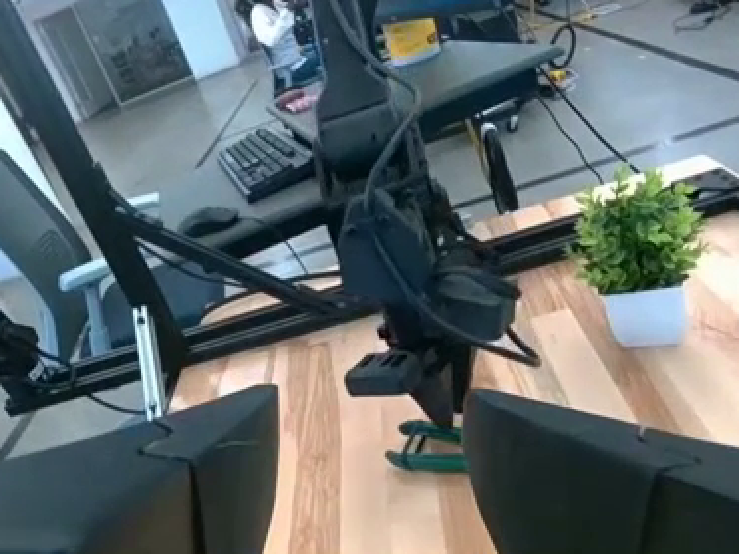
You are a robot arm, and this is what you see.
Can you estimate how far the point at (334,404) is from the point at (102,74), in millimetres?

Somewhere around 4962 millimetres.

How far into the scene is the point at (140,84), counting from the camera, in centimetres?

About 500.3 centimetres from the camera.

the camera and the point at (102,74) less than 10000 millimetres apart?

Yes.

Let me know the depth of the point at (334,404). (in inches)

Looks like 27.5 inches.

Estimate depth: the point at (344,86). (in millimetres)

519 millimetres from the camera.

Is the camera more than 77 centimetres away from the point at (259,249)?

Yes.

